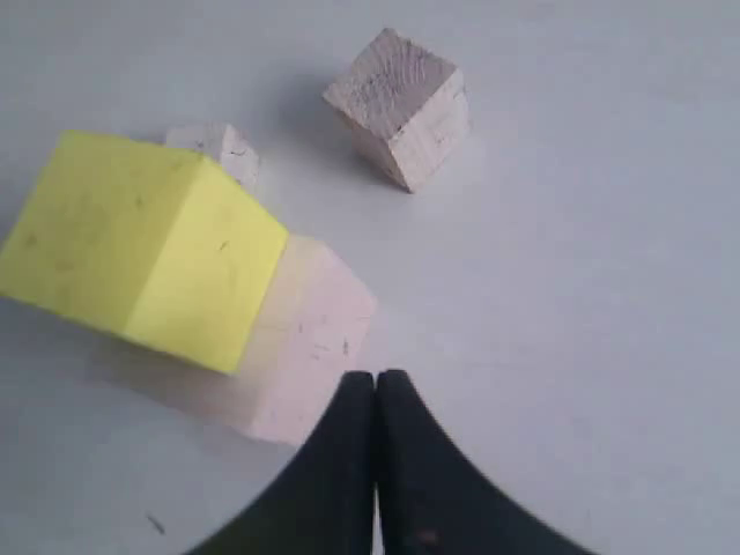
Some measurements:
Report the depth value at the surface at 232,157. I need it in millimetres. About 318 millimetres
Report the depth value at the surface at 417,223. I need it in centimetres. About 30.0 centimetres
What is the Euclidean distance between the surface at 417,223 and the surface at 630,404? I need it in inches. About 5.1 inches
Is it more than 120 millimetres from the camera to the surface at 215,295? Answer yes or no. Yes
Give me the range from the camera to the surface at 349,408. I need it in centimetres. About 9.7 centimetres
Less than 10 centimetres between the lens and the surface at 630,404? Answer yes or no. No
